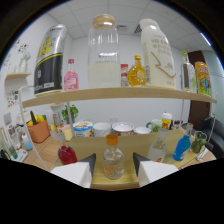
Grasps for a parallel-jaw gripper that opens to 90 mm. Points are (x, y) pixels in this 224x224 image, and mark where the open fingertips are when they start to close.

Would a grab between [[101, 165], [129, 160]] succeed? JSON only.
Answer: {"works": false, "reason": "misses"}

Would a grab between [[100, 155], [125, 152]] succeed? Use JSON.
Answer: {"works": true}

